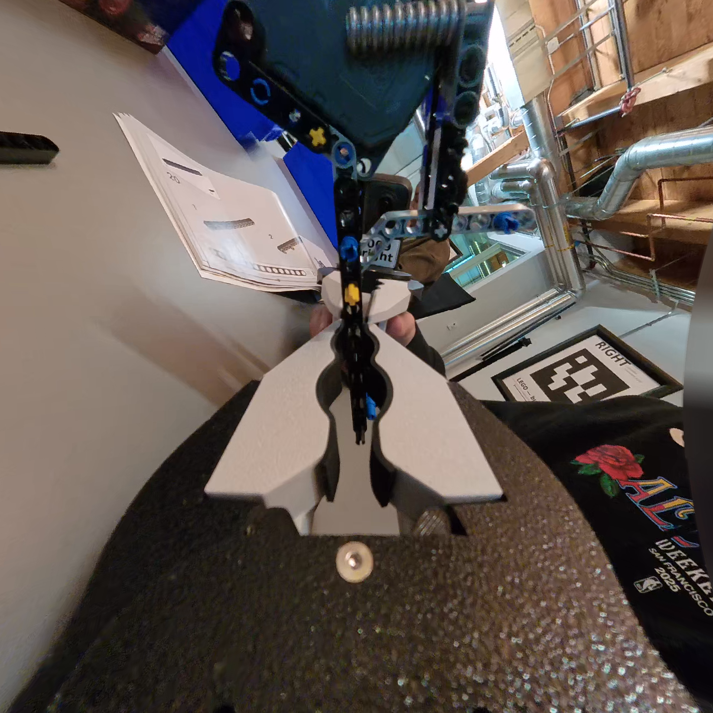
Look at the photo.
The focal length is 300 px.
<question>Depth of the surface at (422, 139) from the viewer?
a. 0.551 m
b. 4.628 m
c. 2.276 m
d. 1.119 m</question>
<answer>b. 4.628 m</answer>
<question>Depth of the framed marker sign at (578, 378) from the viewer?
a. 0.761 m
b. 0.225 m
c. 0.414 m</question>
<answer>a. 0.761 m</answer>
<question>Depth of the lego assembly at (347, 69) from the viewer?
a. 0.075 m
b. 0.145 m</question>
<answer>a. 0.075 m</answer>
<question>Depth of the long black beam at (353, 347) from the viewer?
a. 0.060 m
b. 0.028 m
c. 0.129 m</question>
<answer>c. 0.129 m</answer>
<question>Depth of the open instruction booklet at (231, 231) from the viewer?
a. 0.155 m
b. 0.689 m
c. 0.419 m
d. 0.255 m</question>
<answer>d. 0.255 m</answer>
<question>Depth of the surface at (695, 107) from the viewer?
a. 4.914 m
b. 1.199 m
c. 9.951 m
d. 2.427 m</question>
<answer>d. 2.427 m</answer>
